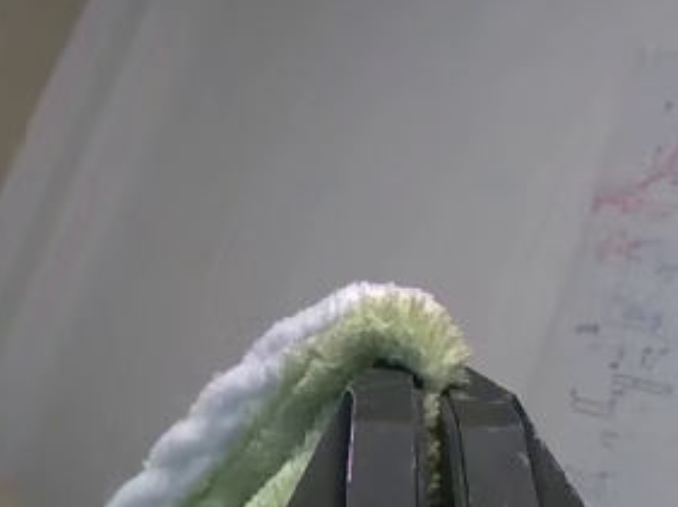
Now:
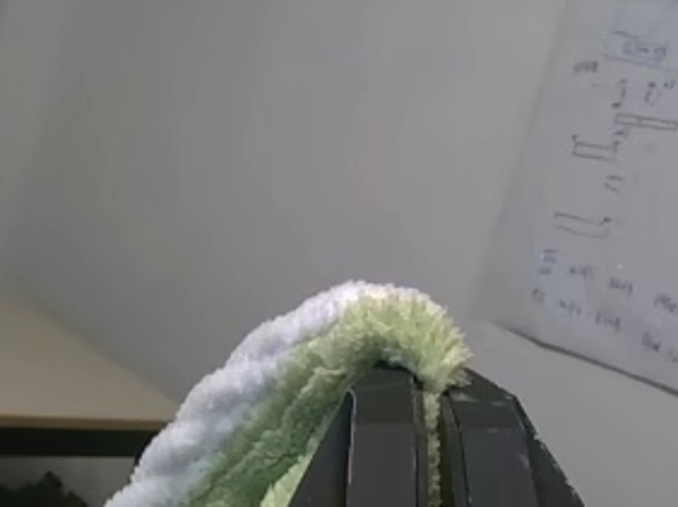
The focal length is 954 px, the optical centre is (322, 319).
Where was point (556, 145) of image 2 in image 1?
[556, 399]
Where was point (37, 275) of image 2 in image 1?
[46, 478]
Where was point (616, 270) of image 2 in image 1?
out of view
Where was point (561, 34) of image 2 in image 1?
[564, 296]
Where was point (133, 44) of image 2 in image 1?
[166, 268]
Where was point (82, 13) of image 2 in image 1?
[122, 235]
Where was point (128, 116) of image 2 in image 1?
[153, 334]
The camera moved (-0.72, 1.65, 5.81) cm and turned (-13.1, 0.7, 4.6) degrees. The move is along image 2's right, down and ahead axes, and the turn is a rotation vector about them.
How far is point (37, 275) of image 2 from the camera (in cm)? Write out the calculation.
Match in image 1: (46, 478)
Lens distortion: small
With the camera's turn undone = (46, 478) rotated by (13.1, -0.7, -4.6) degrees = (42, 281)
Shift in y = 281 - 275 = 6 px, too small to triangulate
Depth: about 219.6 cm
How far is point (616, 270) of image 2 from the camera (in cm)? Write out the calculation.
Match in image 1: out of view, so can't triangulate
Depth: about 130.5 cm
